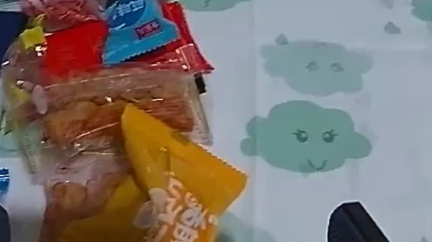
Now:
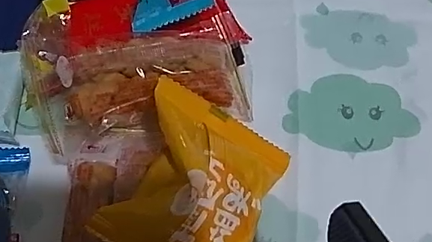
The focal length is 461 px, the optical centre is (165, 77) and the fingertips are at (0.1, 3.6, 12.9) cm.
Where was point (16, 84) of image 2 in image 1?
out of view
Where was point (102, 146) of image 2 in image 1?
[75, 168]
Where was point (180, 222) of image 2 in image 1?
[143, 235]
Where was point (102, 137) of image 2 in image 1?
[75, 159]
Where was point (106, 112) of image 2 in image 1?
[78, 137]
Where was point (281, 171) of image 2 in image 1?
[238, 190]
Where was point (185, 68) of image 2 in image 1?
[150, 96]
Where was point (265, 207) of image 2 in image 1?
[222, 222]
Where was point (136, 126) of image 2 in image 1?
[106, 149]
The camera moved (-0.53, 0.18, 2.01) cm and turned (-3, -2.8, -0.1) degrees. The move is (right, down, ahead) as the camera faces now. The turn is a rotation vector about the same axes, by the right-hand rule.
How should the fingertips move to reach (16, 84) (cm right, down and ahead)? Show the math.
In image 1: out of view, so can't triangulate
Depth by eye ≈ 22.8 cm
Right of the camera ≈ -7.6 cm
Down from the camera ≈ 0.4 cm
From the fingertips = (right, down, depth) − fingertips = (-7.6, 0.4, 22.8) − (0.1, 3.6, 12.9) = (-7.7, -3.2, 9.9) cm
Is that point where the fingertips would close? no
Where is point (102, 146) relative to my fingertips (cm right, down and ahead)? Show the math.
In image 1: (75, 168)
Lens distortion: small
Corrected for the turn = (75, 168) rotated by (3, 2.8, 0.1) degrees = (99, 142)
Shift in y = 142 − 146 = -4 px, too small to triangulate
Depth by eye ≈ 19.9 cm
Right of the camera = (x − centre x) × depth / focal length = (102 − 165) × 19.9 / 461 = -2.7 cm
Down from the camera = (y − centre y) × depth / focal length = (146 − 77) × 19.9 / 461 = 3.0 cm
From the fingertips = (right, down, depth) − fingertips = (-2.7, 3.0, 19.9) − (0.1, 3.6, 12.9) = (-2.8, -0.6, 7.0) cm
Is that point where the fingertips would close? no
